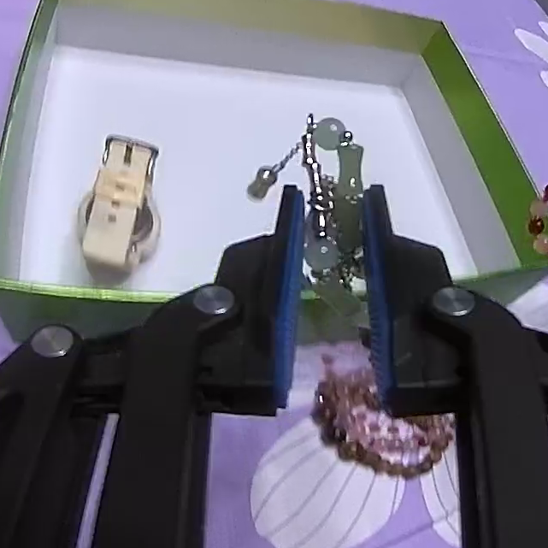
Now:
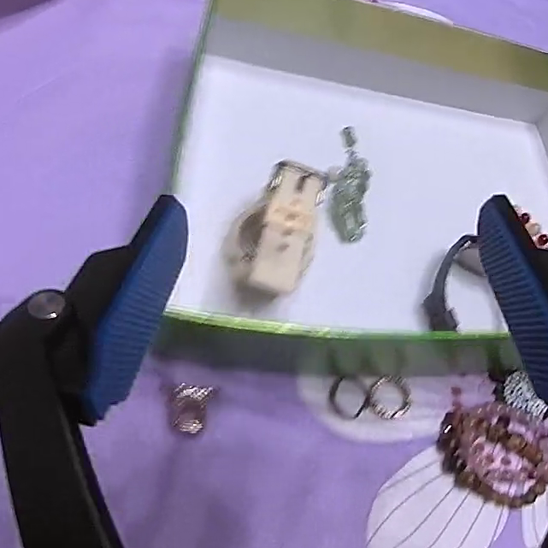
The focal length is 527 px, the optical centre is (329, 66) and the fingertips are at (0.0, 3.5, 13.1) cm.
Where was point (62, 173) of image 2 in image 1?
out of view
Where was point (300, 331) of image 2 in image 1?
[126, 297]
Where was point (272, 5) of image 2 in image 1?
out of view
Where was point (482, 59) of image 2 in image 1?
[338, 25]
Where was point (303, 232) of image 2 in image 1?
[132, 202]
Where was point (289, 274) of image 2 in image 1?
[119, 244]
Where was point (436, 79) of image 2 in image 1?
[288, 49]
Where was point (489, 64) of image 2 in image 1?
[346, 30]
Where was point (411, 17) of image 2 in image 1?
out of view
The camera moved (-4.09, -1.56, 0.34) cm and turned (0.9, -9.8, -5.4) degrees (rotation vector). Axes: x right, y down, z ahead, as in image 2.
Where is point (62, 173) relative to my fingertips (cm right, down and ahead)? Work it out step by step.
Match in image 1: out of view, so can't triangulate
Depth: about 24.9 cm
Right of the camera: about -14.1 cm
Down from the camera: about 5.7 cm
Offset = (right, down, depth) - fingertips = (-14.1, 5.7, 24.9) - (0.0, 3.5, 13.1) = (-14.1, 2.2, 11.8) cm
Between the fingers? no
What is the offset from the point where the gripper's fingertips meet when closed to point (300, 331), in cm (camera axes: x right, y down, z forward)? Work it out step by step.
Match in image 1: (126, 297)
Lens distortion: too large to triangulate
Depth: about 16.7 cm
Right of the camera: about -1.0 cm
Down from the camera: about 9.3 cm
Offset = (right, down, depth) - fingertips = (-1.0, 9.3, 16.7) - (0.0, 3.5, 13.1) = (-1.0, 5.8, 3.6) cm
Between the fingers? no
